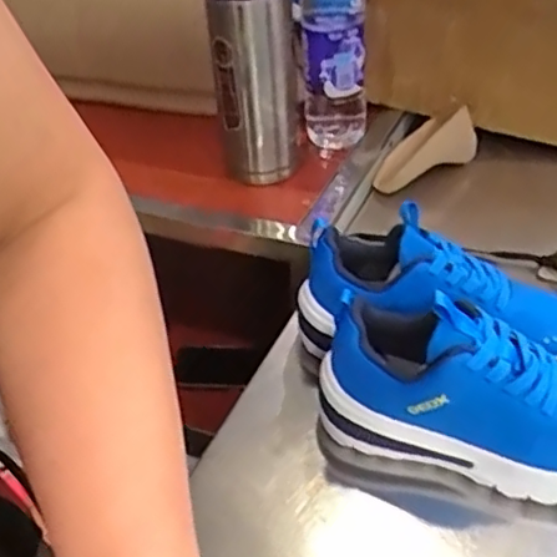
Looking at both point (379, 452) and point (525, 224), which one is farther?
point (525, 224)

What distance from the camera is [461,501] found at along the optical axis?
1.629 ft

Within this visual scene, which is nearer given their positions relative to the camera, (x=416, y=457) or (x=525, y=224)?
(x=416, y=457)

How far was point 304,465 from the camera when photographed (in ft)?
1.640

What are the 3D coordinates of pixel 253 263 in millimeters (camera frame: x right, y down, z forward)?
(-25, -15, 720)

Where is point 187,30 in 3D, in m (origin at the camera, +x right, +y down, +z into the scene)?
(-0.102, -0.278, 0.805)

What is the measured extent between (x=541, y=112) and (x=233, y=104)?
0.296 metres

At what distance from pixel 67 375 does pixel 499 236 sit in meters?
0.675

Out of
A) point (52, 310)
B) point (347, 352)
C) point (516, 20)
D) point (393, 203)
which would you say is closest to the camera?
point (52, 310)

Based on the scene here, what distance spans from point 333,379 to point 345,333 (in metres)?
0.035

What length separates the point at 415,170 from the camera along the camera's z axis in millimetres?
872

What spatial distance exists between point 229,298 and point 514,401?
0.378 m

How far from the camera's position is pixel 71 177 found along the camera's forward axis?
292mm

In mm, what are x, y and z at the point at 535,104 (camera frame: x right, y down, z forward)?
(248, -169, 711)

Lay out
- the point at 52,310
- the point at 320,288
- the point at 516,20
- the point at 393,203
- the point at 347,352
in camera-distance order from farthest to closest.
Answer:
the point at 393,203, the point at 516,20, the point at 320,288, the point at 347,352, the point at 52,310

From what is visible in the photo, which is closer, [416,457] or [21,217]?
[21,217]

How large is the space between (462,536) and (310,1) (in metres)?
0.501

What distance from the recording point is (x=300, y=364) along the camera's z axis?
1.904 ft

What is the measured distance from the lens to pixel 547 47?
0.618 m

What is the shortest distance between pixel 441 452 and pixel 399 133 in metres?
0.469

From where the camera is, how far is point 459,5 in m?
0.707

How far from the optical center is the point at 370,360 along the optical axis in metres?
0.469

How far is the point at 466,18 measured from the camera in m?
0.709
